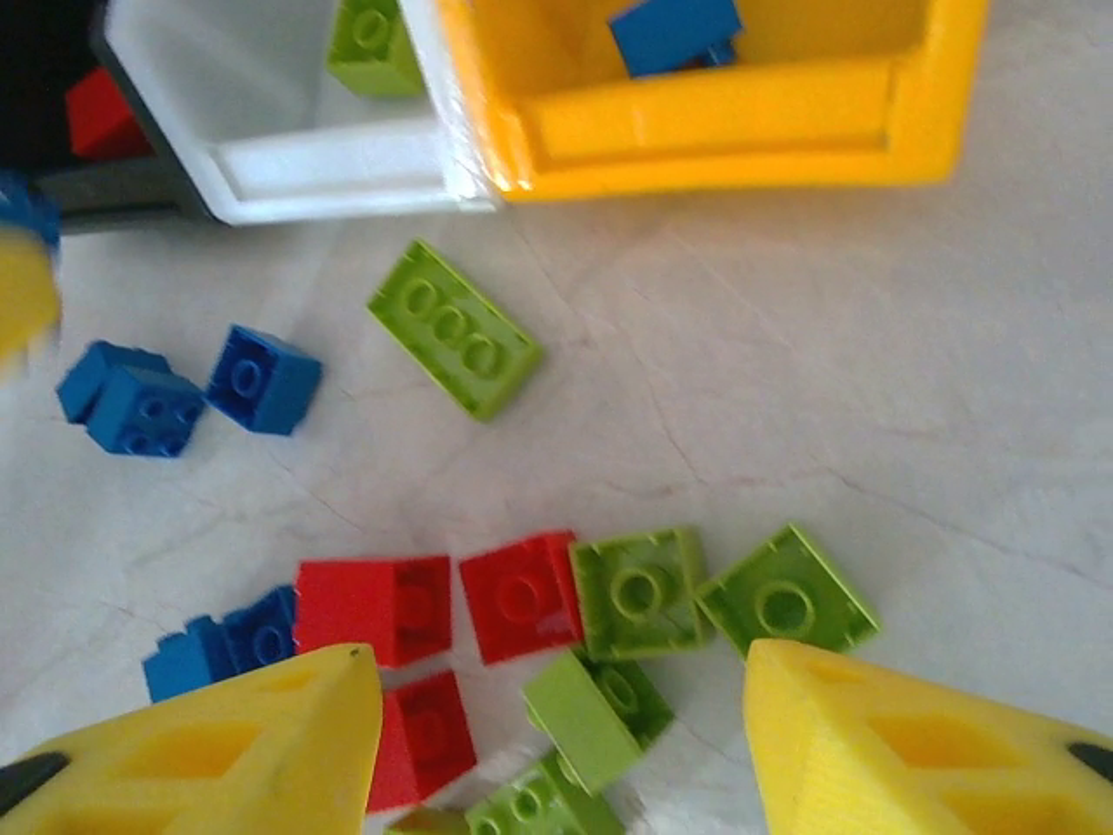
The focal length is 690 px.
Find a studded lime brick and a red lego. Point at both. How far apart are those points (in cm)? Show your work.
Studded lime brick: at (480, 357), depth ≈ 22.5 cm
Red lego: at (388, 604), depth ≈ 20.3 cm
Difference in the image plane ≈ 8.0 cm
Depth difference = 22.5 - 20.3 = 2.2 cm
Straight-line distance = √(difference in the image plane² + depth difference²) = √(8.0² + 2.2²) = 8.3 cm
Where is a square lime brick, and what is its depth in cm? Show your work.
Location: (786, 592)
Edge pixels: (735, 646), (839, 574)
Size in the image = √((839 - 735)² + (646 - 574)²) = 126 px
Actual size ≈ 3.1 cm
Distance = focal length · actual size / size in the image = 690 · 3.1 / 126 = 17.0 cm
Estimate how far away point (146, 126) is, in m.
0.233
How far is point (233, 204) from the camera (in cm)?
24.6
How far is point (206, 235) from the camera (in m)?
0.303
